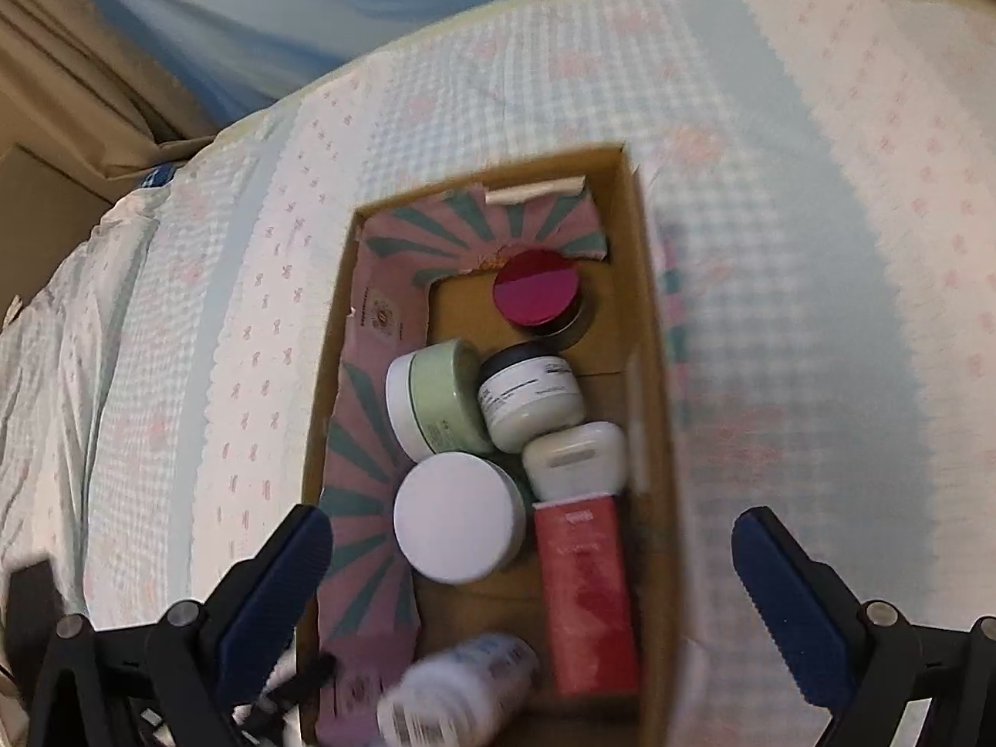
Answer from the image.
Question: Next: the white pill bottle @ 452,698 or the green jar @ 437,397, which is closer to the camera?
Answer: the white pill bottle

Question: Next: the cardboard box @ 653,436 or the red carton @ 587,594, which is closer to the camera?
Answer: the cardboard box

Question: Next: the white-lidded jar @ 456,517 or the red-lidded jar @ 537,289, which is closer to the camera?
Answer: the white-lidded jar

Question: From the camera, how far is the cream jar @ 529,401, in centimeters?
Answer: about 23.8 cm

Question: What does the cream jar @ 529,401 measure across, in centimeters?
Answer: about 5.2 cm

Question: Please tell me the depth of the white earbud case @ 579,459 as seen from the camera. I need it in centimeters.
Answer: about 24.3 cm

